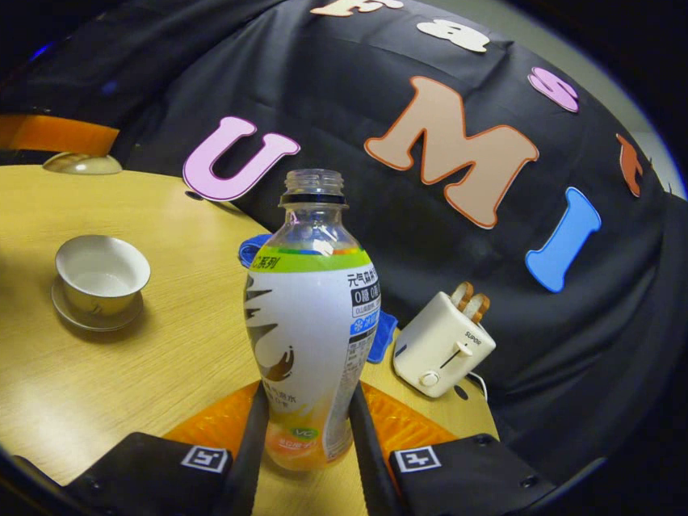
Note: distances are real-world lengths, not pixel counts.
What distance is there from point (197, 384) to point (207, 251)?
0.996ft

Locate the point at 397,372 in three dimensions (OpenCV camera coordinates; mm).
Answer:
(101, 227, 411)

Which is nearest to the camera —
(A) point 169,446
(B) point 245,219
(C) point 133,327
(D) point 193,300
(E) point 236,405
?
(A) point 169,446

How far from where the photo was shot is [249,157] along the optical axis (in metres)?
0.723

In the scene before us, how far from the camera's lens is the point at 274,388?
101 millimetres

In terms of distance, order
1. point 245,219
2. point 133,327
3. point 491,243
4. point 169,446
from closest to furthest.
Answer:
point 169,446, point 133,327, point 491,243, point 245,219

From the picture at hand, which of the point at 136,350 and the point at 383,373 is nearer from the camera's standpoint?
the point at 136,350

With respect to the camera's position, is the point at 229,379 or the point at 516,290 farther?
the point at 516,290

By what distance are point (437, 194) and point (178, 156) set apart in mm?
821

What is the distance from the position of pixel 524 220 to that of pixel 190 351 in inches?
30.74

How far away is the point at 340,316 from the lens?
0.092 meters

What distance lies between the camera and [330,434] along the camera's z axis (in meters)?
0.111

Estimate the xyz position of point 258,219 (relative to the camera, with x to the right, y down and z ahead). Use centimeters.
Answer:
(-26.2, -13.9, 75.7)

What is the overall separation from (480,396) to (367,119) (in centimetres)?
89.6

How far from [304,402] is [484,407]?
64.8 cm

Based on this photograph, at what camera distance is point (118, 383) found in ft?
0.395

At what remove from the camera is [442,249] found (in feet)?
2.151

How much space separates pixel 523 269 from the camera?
0.603 meters

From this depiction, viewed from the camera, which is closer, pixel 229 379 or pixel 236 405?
pixel 236 405

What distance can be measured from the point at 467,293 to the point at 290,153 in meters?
0.613

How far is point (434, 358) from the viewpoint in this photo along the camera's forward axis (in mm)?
391

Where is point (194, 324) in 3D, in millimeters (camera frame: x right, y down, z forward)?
(-167, 84, 246)

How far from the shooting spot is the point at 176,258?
339mm
